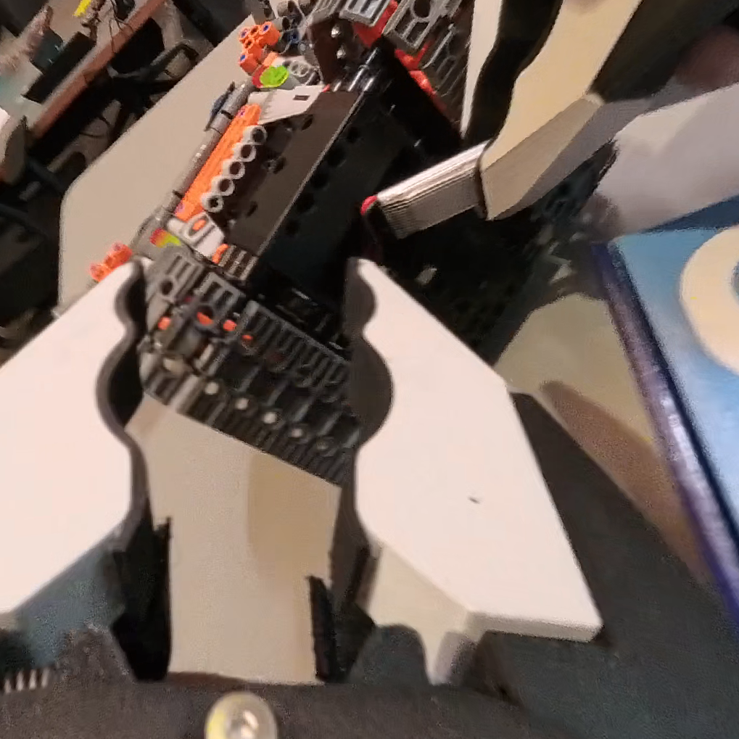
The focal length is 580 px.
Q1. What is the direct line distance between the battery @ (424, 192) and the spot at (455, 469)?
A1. about 114 mm

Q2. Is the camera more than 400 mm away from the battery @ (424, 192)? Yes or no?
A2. no

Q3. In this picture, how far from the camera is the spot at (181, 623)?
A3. about 279 mm

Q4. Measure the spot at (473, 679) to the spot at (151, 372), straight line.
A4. about 115 mm

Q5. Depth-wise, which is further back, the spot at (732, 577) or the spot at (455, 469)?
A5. the spot at (732, 577)

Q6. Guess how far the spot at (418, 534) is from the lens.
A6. about 75 mm

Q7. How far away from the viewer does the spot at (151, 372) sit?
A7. about 153 mm

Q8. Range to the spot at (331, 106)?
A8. about 172 mm

